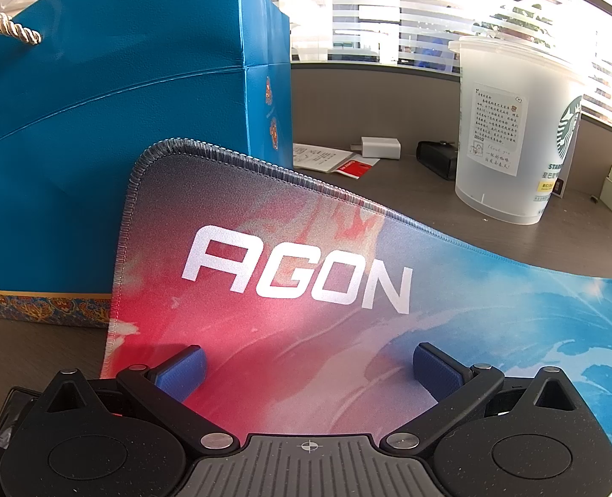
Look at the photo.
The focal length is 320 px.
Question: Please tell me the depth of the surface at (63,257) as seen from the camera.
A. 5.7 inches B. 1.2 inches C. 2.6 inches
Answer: A. 5.7 inches

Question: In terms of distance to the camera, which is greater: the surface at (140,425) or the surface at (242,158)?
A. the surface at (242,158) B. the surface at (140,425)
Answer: A. the surface at (242,158)

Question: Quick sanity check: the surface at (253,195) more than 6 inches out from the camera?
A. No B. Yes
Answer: A. No

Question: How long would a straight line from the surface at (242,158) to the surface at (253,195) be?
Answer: 0.6 inches

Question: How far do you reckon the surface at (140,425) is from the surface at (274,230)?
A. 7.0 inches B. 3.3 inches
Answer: B. 3.3 inches

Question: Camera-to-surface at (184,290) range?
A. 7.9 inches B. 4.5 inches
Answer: B. 4.5 inches

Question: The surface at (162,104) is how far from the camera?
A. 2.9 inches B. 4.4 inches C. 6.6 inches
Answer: B. 4.4 inches

